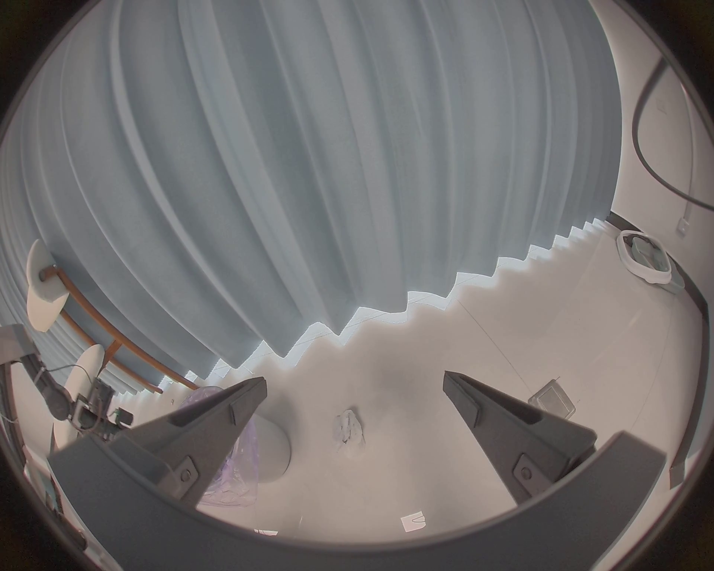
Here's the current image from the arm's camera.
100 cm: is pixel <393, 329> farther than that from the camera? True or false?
False.
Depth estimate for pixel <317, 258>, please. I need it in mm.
About 483 mm.
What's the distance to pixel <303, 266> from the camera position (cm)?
About 47.9 cm.
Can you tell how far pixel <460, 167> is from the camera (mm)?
About 406 mm.
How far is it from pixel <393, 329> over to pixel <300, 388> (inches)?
About 14.4 in.
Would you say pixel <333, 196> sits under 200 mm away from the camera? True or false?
False.
